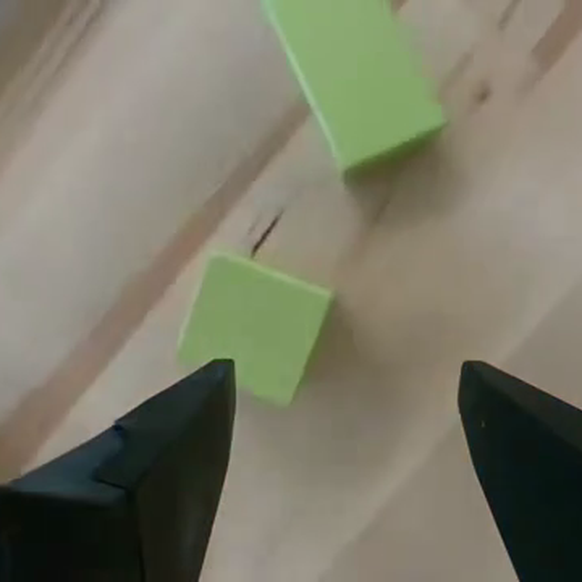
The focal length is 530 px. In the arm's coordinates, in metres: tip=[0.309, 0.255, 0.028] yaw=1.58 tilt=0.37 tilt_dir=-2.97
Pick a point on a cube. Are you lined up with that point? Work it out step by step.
Cube: pixel (254, 328)
Going straight down, the gripper lands at: (354, 365)
Offset right in the picture: about -0.023 m
Offset up in the picture: about 0.012 m
Picture right, in the arm's axes = (cos(yaw), sin(yaw)) = (cos(1.58), sin(1.58)) = (-0.009, 1.000)
Picture up, in the arm's axes = (-sin(yaw), cos(yaw)) = (-1.000, -0.009)
Move = offset right * picture right + offset up * picture up = -0.023 * (-0.009, 1.000) + 0.012 * (-1.000, -0.009) = (-0.012, -0.023) m
Target = tip + move = (0.309, 0.255) + (-0.012, -0.023) = (0.297, 0.232) m
Distance to move = sqrt((-0.012)^2 + (-0.023)^2) = 0.026 m
Lined up (within 0.02 m)? 0.026 >= 0.02, so no
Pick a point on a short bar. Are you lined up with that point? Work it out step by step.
Short bar: pixel (353, 73)
Going straight down, the gripper lands at: (354, 365)
Offset right in the picture: about 0.000 m
Offset up in the picture: about 0.077 m
Picture right, in the arm's axes = (cos(yaw), sin(yaw)) = (cos(1.58), sin(1.58)) = (-0.009, 1.000)
Picture up, in the arm's axes = (-sin(yaw), cos(yaw)) = (-1.000, -0.009)
Move = offset right * picture right + offset up * picture up = 0.000 * (-0.009, 1.000) + 0.077 * (-1.000, -0.009) = (-0.077, -0.001) m
Target = tip + move = (0.309, 0.255) + (-0.077, -0.001) = (0.232, 0.254) m
Distance to move = sqrt((-0.077)^2 + (-0.001)^2) = 0.077 m
Lined up (within 0.02 m)? 0.077 >= 0.02, so no
